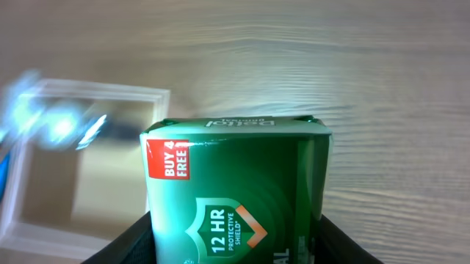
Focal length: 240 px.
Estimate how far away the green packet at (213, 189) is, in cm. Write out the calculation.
Actual span ≈ 4.9 cm
Opposite edges: (147, 189), (323, 189)
Span in pixels = 323 - 147 = 176 px
Depth = focal length * actual span / span in pixels = 240 * 4.9 / 176 = 6.7 cm
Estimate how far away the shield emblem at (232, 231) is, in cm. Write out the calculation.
Actual span ≈ 2.3 cm
Opposite edges: (186, 231), (265, 231)
Span in pixels = 265 - 186 = 79 px
Depth = focal length * actual span / span in pixels = 240 * 2.3 / 79 = 7.0 cm
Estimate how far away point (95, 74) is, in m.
0.408
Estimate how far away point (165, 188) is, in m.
0.067
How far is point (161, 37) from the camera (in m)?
0.397
